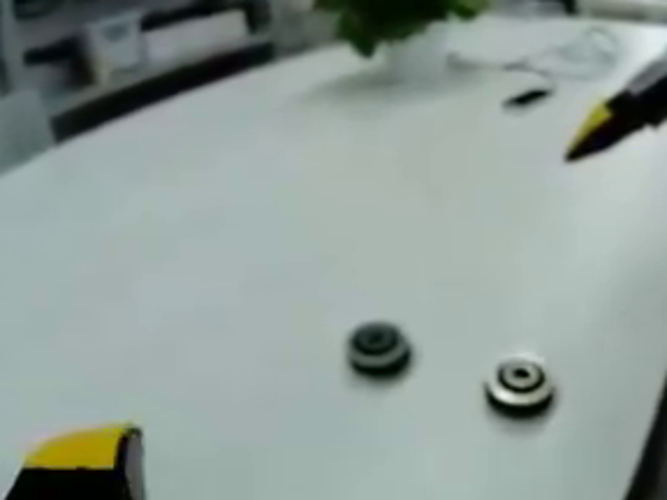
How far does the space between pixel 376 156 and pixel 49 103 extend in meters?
1.96

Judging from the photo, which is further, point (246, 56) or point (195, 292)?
point (246, 56)

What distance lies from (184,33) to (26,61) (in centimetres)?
90.8

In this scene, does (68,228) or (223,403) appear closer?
(223,403)

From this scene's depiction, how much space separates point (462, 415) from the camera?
0.28 metres

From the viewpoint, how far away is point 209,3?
2.74 metres

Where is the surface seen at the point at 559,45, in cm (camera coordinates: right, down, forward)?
(61.9, -56.9, 118.1)

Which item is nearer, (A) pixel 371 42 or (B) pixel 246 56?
(A) pixel 371 42

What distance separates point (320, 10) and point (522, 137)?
510 mm

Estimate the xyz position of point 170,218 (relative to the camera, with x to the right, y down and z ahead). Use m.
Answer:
(-0.202, -0.035, 0.583)

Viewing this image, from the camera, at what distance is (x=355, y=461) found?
0.887ft

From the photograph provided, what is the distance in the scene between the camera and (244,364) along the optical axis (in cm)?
35.5

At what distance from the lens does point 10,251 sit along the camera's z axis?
57.6 centimetres

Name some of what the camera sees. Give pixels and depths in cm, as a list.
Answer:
- wheels (380, 353): 32.0 cm

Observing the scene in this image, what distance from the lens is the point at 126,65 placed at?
2.20 meters

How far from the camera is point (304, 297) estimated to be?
413 mm

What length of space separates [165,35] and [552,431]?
8.534 feet

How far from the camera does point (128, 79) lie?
213.5 cm
